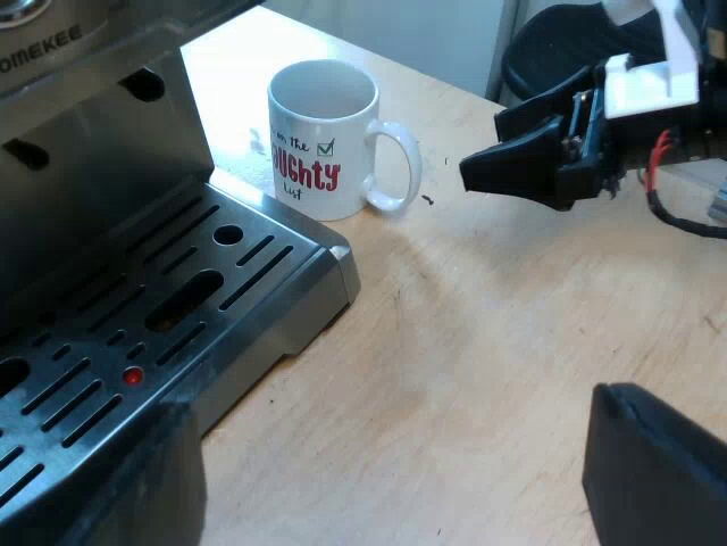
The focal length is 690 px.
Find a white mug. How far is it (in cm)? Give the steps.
Location: (324, 137)
Edges: (337, 59), (351, 215)
Span in pixels = √((351 - 337)² + (215 - 59)²) = 157 px
Actual span ≈ 11.7 cm
Depth = focal length × actual span / span in pixels = 690 × 11.7 / 157 = 51.4 cm
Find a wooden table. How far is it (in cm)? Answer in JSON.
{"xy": [477, 341], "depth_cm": 46.9}
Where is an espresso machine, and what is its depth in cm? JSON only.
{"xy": [91, 125], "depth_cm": 37.9}
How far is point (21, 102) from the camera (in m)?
0.224
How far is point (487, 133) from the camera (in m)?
0.632
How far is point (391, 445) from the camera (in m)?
0.411
